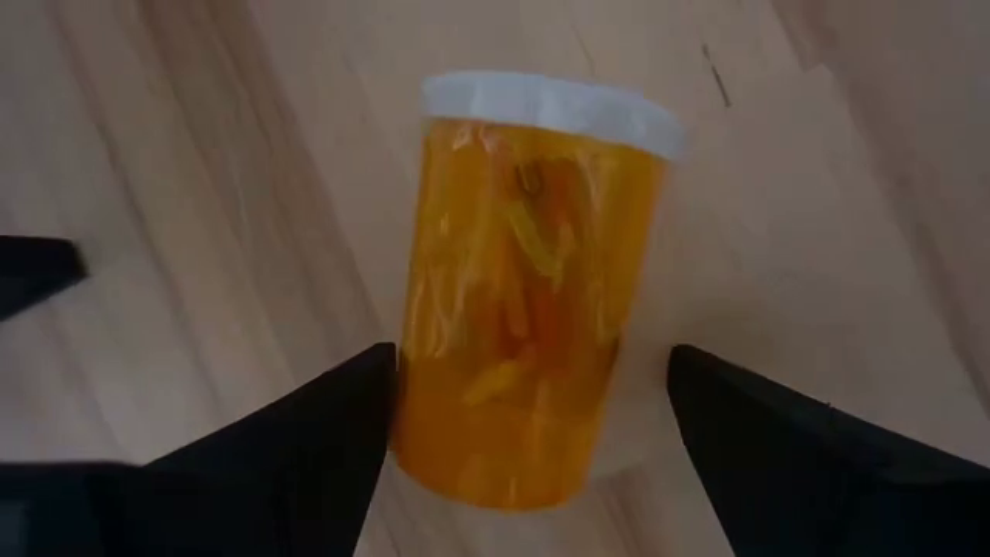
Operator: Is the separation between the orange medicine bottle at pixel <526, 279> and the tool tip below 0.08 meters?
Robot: yes
